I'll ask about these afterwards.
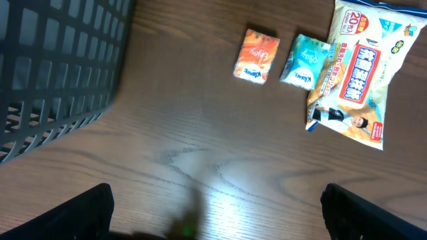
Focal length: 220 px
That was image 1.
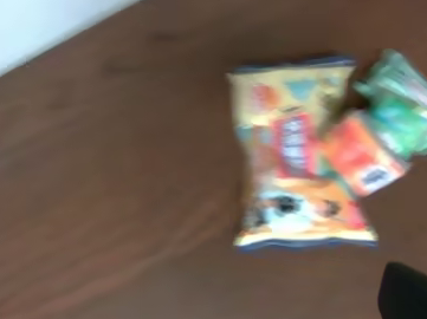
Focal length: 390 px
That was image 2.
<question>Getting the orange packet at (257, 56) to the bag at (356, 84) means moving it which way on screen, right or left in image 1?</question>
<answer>Right</answer>
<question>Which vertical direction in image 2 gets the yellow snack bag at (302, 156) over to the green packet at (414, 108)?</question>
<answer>Up</answer>
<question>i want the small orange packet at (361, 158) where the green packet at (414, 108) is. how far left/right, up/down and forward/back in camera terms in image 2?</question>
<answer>Right 0.067 m, up 0.052 m, forward 0.024 m</answer>
